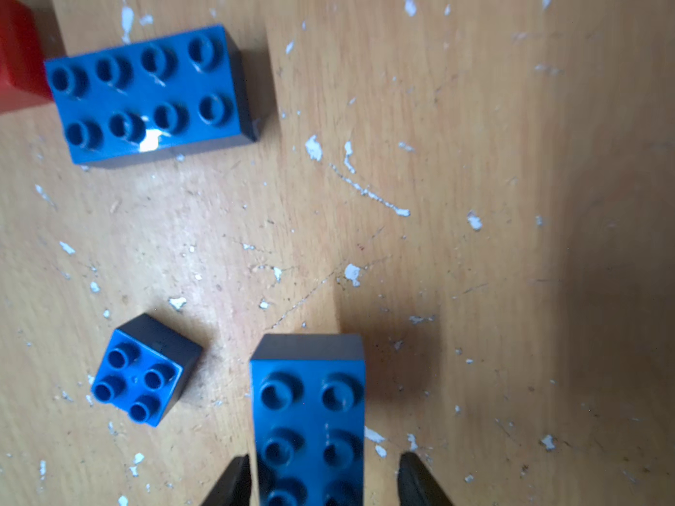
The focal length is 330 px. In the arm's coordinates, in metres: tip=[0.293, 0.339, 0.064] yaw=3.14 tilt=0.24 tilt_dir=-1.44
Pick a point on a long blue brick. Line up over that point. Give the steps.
Long blue brick: at (307, 402)
Spot straight below the gripper: (317, 473)
Gap right in the image ≈ -0.003 m
Gap up in the image ≈ 0.023 m
Image right, in the arm's axes = (cos(yaw), sin(yaw)) = (cos(3.14), sin(3.14)) = (-1.000, 0.002)
Image up, in the arm's axes = (-sin(yaw), cos(yaw)) = (-0.002, -1.000)
Move = gap right × image right + gap up × image up = -0.003 × (-1.000, 0.002) + 0.023 × (-0.002, -1.000) = (0.003, -0.023) m
New position = tip + move = (0.293, 0.339) + (0.003, -0.023) = (0.296, 0.316) m
Distance to move = √(0.003² + (-0.023)²) = 0.023 m
Lined up before the move (within 0.02 m)? 0.023 ≥ 0.02, so no
